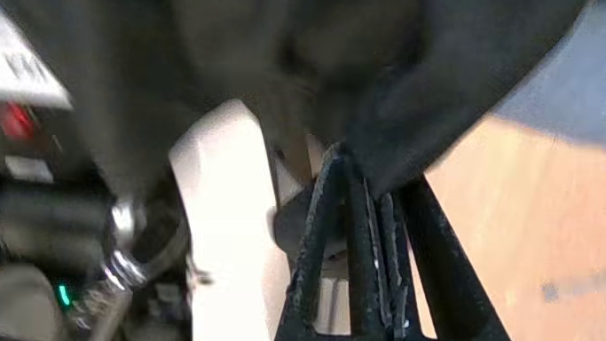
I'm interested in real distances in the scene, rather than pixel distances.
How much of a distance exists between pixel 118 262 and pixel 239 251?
0.525 ft

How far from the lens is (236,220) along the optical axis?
49.7 cm

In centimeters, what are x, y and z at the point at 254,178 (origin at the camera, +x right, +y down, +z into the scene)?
(-4.1, 0.6, 49.4)

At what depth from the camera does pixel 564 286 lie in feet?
2.399

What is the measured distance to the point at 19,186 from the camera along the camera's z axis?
0.586m

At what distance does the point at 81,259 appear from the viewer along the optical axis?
605mm

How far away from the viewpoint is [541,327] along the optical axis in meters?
0.763

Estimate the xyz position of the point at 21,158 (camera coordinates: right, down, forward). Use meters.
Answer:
(-0.259, -0.011, 0.534)

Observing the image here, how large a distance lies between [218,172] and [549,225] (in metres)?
0.442

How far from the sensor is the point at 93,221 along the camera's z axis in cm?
58.4

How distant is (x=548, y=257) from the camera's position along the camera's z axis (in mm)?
720

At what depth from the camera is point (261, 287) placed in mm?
520

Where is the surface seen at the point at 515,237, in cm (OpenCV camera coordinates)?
(27.0, 8.5, 72.1)

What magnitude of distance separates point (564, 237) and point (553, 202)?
0.050 meters

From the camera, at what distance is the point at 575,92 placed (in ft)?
0.501
